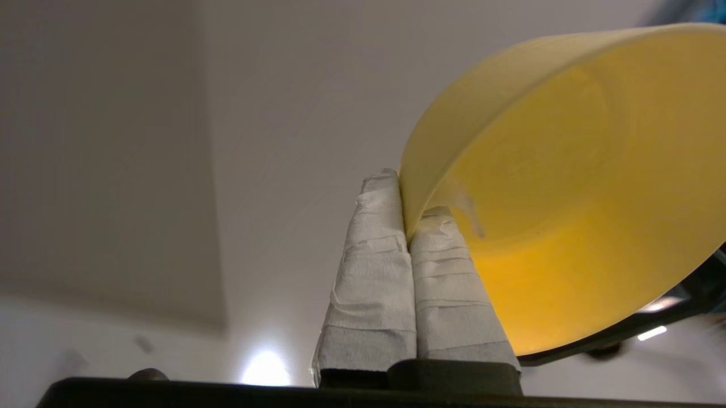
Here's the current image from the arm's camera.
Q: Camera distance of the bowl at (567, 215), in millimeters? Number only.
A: 191
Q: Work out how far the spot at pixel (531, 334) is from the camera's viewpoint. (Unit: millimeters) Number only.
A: 183
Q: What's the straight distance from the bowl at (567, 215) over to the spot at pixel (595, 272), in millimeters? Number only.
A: 32
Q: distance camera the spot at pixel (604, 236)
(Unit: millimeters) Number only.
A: 184
